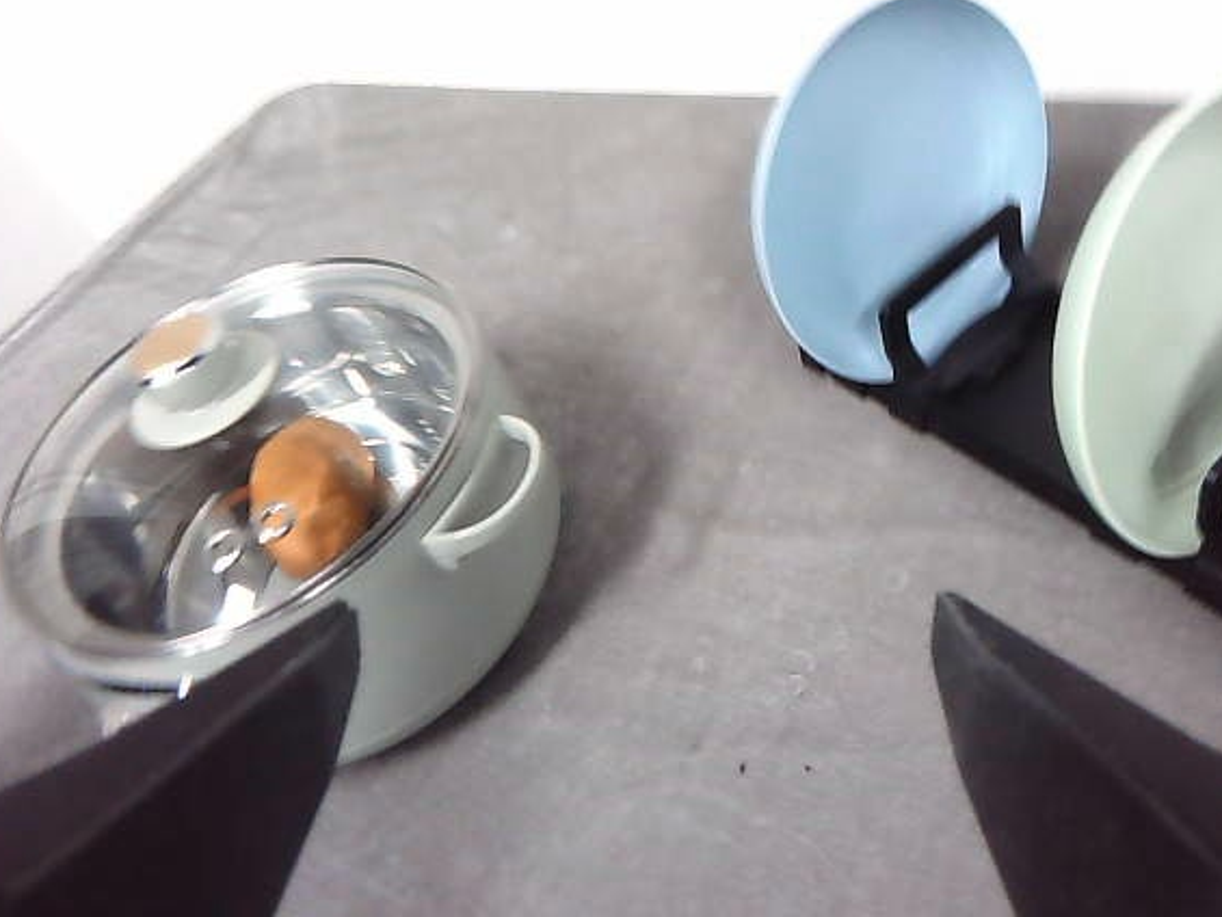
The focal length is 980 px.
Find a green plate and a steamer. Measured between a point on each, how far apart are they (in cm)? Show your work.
Green plate: at (1190, 312), depth ≈ 42.7 cm
Steamer: at (290, 526), depth ≈ 48.2 cm
Gap across the image ≈ 42.2 cm
Depth gap = 48.2 − 42.7 = 5.5 cm
Total distance = √(gap across the image² + depth gap²) = √(42.2² + 5.5²) = 42.6 cm
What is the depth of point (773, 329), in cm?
62.3
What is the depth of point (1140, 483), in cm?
42.1
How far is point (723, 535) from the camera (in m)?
0.525
